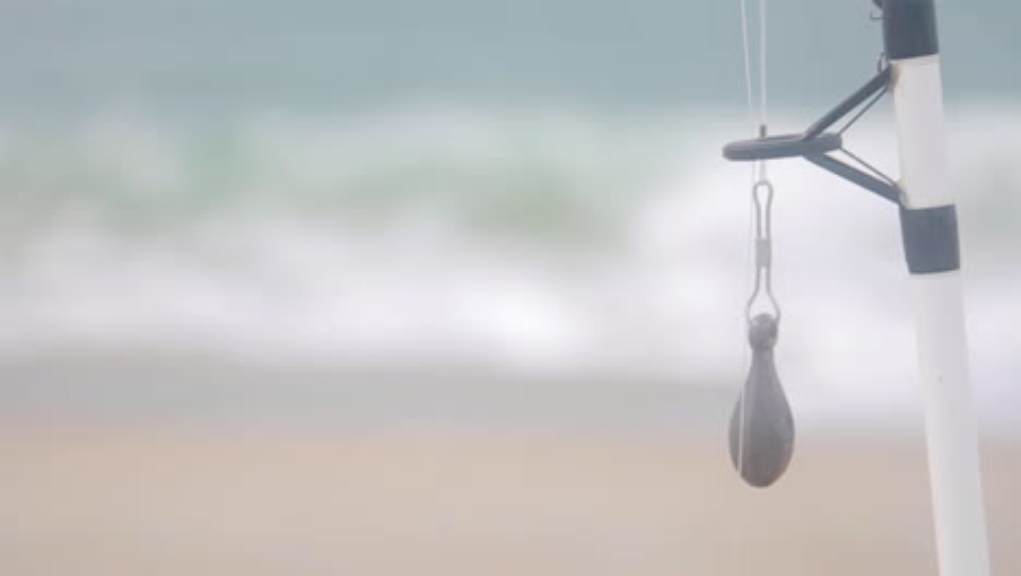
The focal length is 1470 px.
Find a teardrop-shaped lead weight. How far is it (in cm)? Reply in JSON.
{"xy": [762, 413], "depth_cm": 52.9}
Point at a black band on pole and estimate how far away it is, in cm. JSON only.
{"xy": [930, 238], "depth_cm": 49.2}
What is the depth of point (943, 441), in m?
0.501
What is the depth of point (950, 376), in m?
0.496
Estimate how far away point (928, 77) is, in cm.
49.3
